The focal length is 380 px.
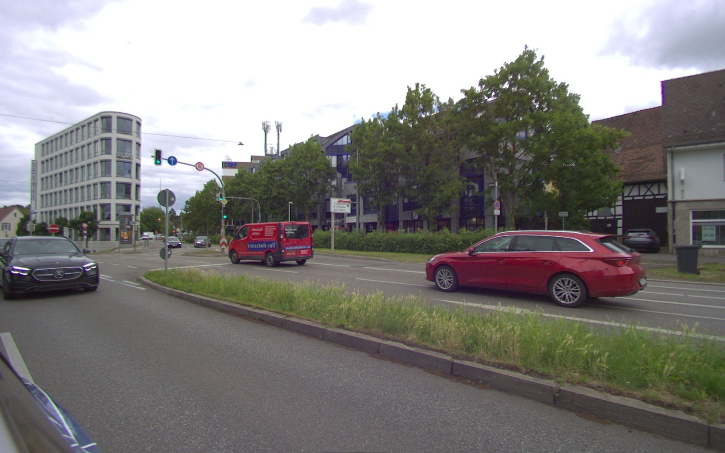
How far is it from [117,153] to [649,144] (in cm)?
7114

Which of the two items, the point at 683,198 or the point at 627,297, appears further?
the point at 683,198

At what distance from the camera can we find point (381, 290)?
1027cm

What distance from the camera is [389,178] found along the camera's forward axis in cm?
3539

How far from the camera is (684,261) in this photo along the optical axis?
6.02 meters

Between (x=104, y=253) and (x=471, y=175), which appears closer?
(x=471, y=175)

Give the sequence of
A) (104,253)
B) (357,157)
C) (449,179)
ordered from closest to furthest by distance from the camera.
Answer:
(449,179), (357,157), (104,253)

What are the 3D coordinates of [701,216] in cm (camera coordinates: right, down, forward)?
(2281, -59, 2495)

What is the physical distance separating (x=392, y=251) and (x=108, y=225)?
2088 inches

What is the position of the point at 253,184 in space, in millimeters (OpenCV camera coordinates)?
(-17492, -6727, 63891)

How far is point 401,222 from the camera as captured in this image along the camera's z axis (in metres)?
41.7

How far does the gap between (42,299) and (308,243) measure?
8.57 metres

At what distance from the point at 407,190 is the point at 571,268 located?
2665 cm

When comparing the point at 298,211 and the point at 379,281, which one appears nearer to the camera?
the point at 379,281

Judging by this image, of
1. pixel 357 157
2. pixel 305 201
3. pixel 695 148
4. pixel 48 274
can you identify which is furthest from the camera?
pixel 305 201

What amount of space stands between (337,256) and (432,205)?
12291mm

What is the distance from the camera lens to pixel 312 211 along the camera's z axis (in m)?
49.8

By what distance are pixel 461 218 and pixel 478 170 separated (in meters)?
8.28

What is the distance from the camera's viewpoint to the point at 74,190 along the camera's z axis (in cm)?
6656

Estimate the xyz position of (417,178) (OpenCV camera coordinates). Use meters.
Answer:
(5.17, -3.83, 32.00)

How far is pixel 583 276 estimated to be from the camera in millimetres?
6916

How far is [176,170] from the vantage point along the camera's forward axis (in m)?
24.0

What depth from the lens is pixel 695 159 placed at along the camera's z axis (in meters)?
21.8
